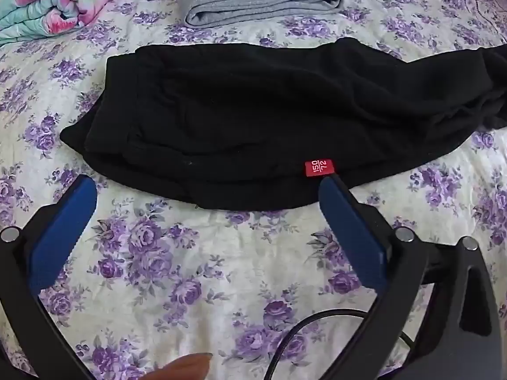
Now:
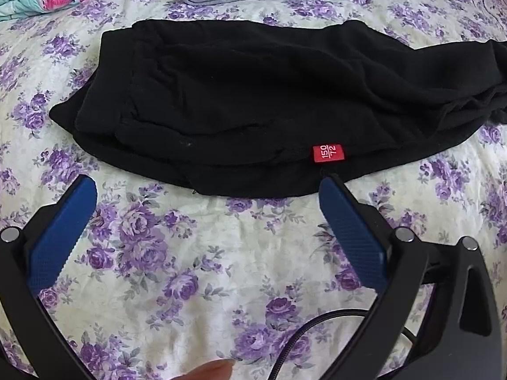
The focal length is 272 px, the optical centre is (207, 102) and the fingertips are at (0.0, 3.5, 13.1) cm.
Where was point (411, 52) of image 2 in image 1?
[402, 66]
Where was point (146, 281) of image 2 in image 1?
[154, 288]
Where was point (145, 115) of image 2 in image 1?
[150, 136]
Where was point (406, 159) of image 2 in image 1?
[396, 170]
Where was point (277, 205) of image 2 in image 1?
[273, 217]
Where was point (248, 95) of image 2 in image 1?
[245, 116]
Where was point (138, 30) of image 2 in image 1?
[141, 55]
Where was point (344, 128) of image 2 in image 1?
[336, 143]
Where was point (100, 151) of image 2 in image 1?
[109, 170]
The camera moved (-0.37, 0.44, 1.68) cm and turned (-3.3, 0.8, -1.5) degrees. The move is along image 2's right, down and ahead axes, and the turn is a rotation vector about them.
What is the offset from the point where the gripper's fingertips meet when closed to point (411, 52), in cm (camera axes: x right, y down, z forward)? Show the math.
In image 1: (402, 66)
Lens distortion: too large to triangulate
Estimated depth ≈ 19.9 cm
Right of the camera ≈ 19.1 cm
Down from the camera ≈ -4.7 cm
From the fingertips = (right, down, depth) - fingertips = (19.1, -4.7, 19.9) - (0.0, 3.5, 13.1) = (19.1, -8.2, 6.8) cm
If I closed now, would that point be between the fingertips? no
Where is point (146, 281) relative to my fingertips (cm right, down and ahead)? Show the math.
In image 1: (154, 288)
Lens distortion: too large to triangulate
Estimated depth ≈ 13.6 cm
Right of the camera ≈ -3.7 cm
Down from the camera ≈ 10.9 cm
From the fingertips = (right, down, depth) - fingertips = (-3.7, 10.9, 13.6) - (0.0, 3.5, 13.1) = (-3.7, 7.4, 0.5) cm
If I closed now, would that point be between the fingertips? no
